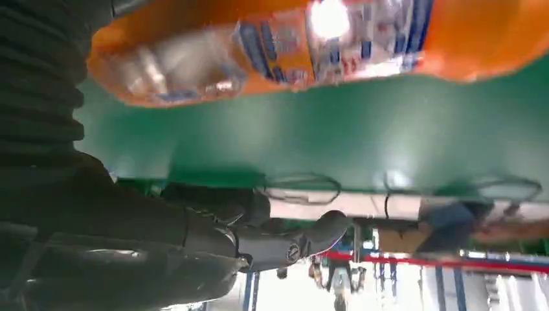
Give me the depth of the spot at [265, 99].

approximately 0.315 m

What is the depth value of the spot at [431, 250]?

approximately 0.753 m

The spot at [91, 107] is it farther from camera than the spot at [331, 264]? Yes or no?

no

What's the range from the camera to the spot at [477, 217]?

approximately 0.647 m

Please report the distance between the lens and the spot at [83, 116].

approximately 0.376 m

